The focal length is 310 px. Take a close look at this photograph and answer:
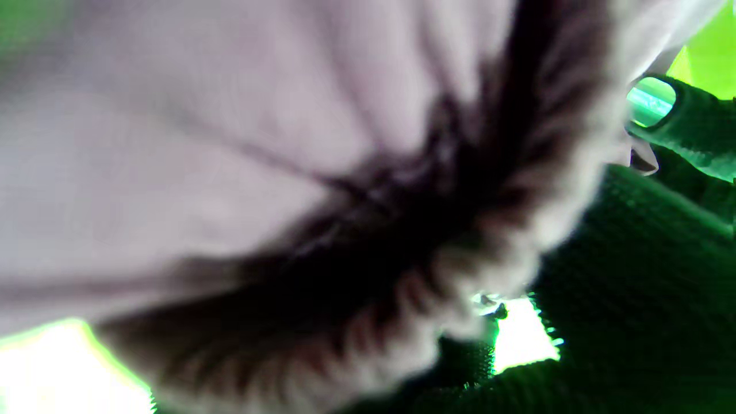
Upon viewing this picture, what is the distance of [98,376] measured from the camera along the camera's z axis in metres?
0.337

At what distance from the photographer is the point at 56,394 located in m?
0.313

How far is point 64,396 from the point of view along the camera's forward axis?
315mm

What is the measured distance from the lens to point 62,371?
0.323m

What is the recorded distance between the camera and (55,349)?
32.8 cm
